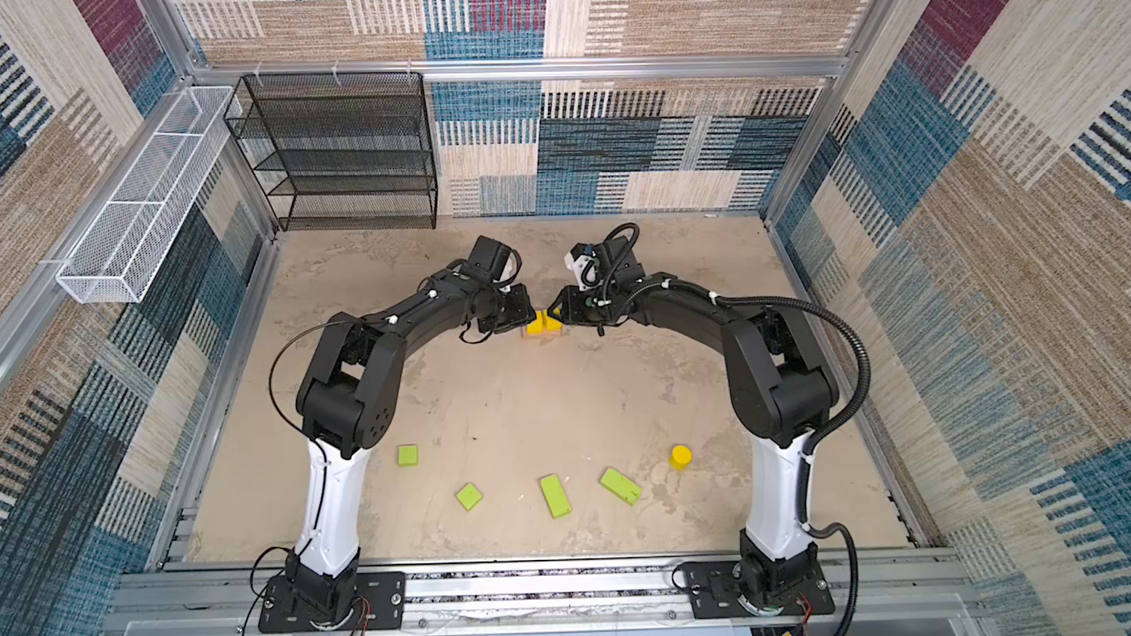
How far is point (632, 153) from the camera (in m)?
1.141
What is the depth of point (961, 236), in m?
0.753
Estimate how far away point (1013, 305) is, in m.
0.675
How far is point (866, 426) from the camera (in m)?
0.960
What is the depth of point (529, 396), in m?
0.951
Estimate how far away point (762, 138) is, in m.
1.113
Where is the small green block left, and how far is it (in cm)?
(408, 455), 87.3 cm
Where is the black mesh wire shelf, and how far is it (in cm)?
(327, 151), 112.2 cm
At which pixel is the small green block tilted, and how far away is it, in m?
(468, 496), 0.834 m
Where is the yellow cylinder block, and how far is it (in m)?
(681, 455), 0.861 m
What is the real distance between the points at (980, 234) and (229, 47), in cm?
121.1
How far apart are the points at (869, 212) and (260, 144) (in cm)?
118.6
